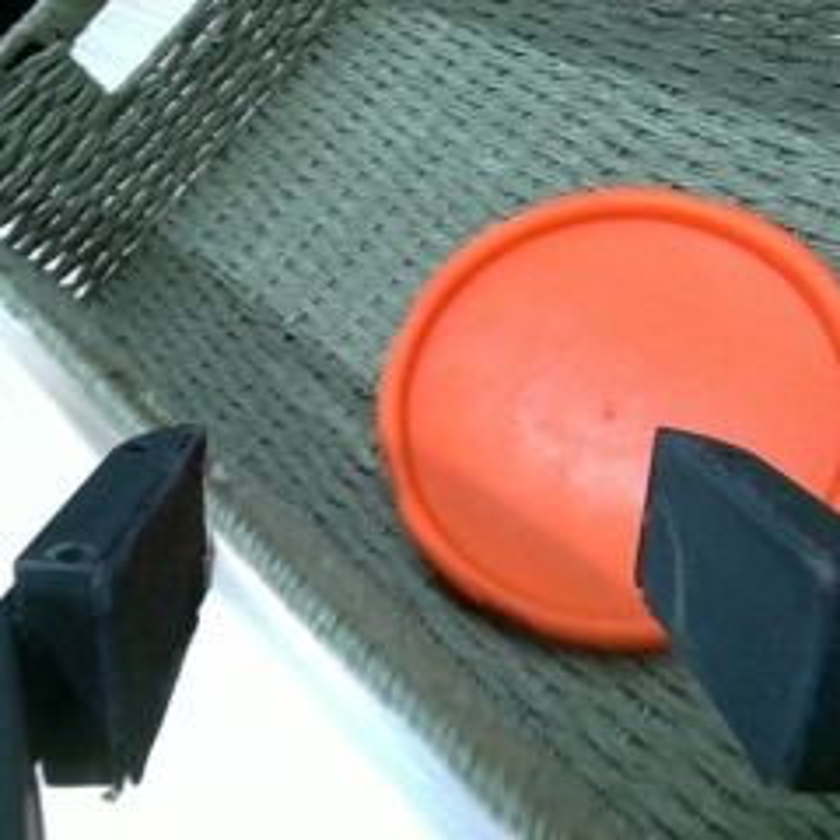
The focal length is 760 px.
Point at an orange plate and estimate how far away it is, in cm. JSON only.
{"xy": [631, 313], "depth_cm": 26.1}
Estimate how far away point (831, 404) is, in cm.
22.3
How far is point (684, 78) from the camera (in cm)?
29.8
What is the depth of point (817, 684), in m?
0.068
